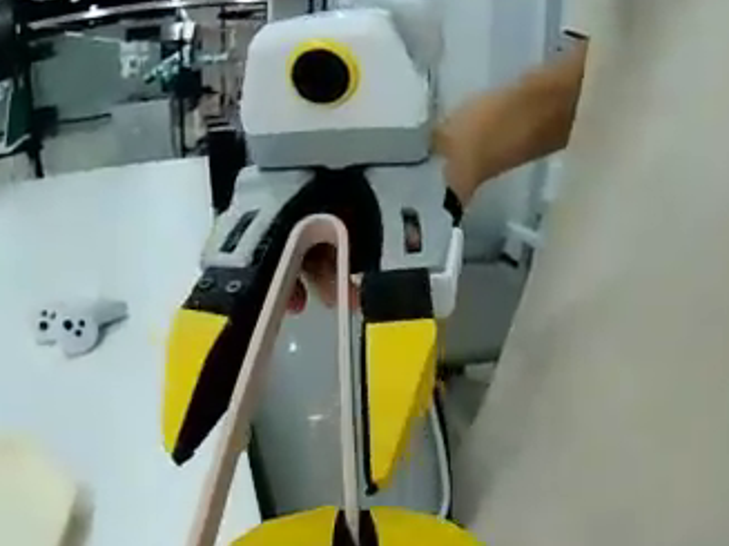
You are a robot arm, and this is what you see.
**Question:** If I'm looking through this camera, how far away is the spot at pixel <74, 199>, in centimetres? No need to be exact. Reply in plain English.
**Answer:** In this image, the depth of the spot at pixel <74, 199> is roughly 121cm.

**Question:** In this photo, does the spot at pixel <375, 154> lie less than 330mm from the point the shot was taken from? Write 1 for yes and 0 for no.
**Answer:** 1

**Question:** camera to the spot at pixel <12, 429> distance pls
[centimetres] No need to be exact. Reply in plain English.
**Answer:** In this image, the depth of the spot at pixel <12, 429> is roughly 41cm.

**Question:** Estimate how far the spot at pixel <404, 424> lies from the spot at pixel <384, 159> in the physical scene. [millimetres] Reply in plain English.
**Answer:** Measured in 3D, the distance from the spot at pixel <384, 159> to the spot at pixel <404, 424> is 115mm.

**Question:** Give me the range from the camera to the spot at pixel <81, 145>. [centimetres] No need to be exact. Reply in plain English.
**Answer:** Measured from the camera, the spot at pixel <81, 145> is 444cm away.

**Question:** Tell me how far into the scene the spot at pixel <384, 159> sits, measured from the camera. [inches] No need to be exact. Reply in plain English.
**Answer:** Seen from the camera, the spot at pixel <384, 159> lies at a depth of 8in.

